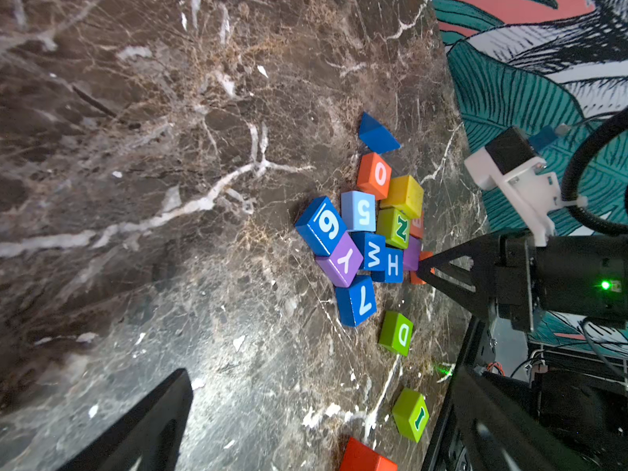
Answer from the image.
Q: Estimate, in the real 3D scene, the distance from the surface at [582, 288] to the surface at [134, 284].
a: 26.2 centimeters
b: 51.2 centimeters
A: a: 26.2 centimeters
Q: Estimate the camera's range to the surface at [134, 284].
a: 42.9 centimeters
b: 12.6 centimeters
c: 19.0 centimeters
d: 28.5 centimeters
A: b: 12.6 centimeters
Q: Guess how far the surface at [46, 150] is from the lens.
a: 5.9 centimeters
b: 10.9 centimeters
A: b: 10.9 centimeters
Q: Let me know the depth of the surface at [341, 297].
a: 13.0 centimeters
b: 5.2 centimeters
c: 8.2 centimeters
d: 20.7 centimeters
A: d: 20.7 centimeters
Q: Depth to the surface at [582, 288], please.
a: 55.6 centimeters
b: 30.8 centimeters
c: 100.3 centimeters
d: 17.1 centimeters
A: d: 17.1 centimeters
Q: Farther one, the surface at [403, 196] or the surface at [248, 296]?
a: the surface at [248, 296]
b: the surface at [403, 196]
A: b: the surface at [403, 196]
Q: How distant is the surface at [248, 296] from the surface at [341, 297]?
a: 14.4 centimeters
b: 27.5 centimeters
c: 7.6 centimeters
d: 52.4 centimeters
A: c: 7.6 centimeters
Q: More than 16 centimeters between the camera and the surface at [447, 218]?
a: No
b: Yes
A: b: Yes
